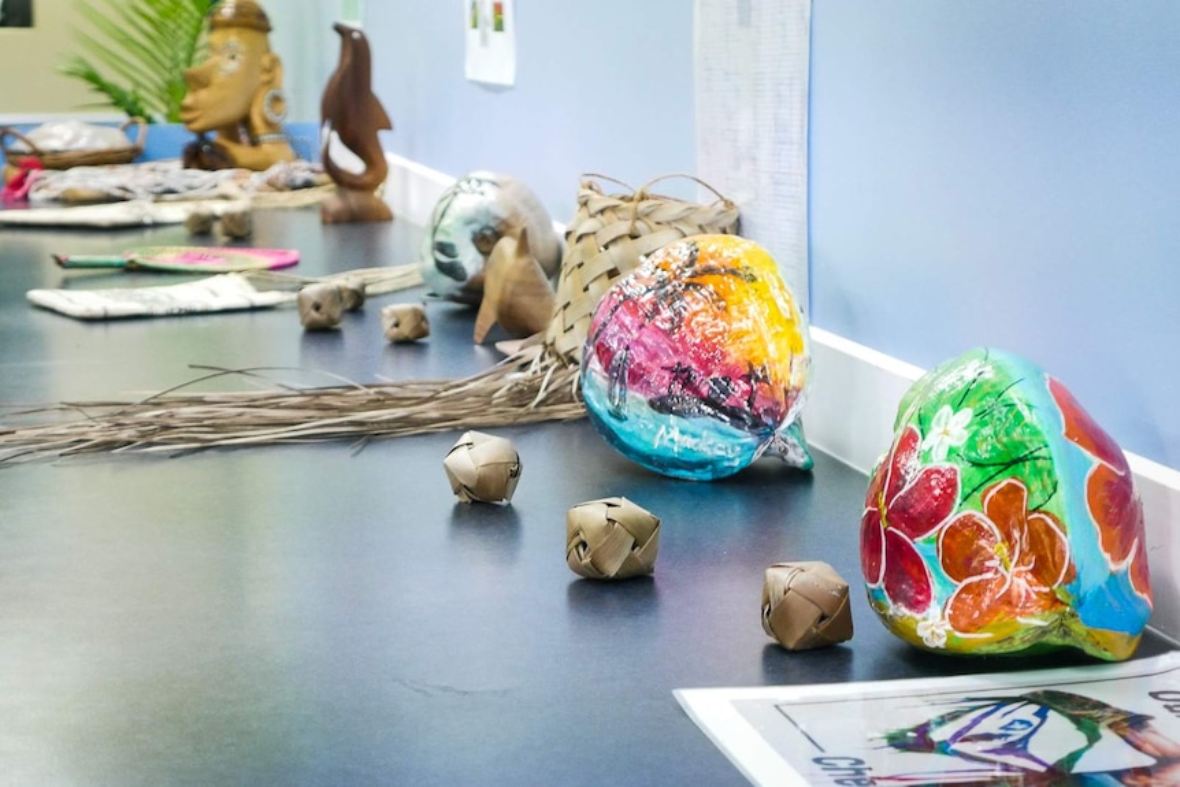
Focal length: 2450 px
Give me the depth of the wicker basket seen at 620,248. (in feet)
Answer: Somewhere near 7.8 feet.
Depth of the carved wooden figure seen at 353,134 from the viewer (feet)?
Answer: Maybe 12.7 feet.
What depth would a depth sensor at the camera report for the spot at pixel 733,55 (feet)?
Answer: Estimated at 8.1 feet.
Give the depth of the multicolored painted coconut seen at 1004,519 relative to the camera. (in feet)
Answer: 5.5 feet from the camera.
